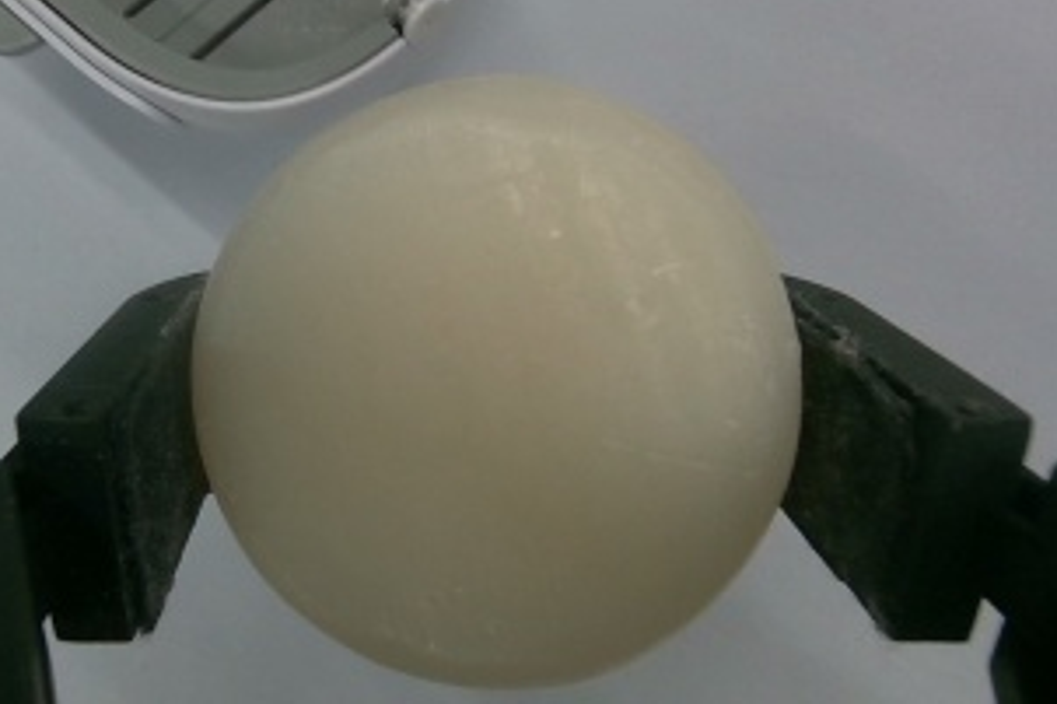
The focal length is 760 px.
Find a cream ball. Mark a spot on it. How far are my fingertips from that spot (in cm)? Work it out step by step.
Where the fingertips would meet: pixel (478, 327), depth ~ 11.2 cm
Cream ball: pixel (498, 355), depth ~ 7.5 cm
Ahead = object depth - fingertip depth = 7.5 - 11.2 = -3.7 cm
Right of the fingertips ~ -0.1 cm
Down from the fingertips ~ 0.1 cm
Total distance = sqrt(ahead**2 + right**2 + down**2) = sqrt((-3.7)**2 + (-0.1)**2 + 0.1**2) = 3.7 cm
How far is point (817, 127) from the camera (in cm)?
16.8
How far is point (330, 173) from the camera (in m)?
0.08
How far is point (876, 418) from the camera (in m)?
0.07
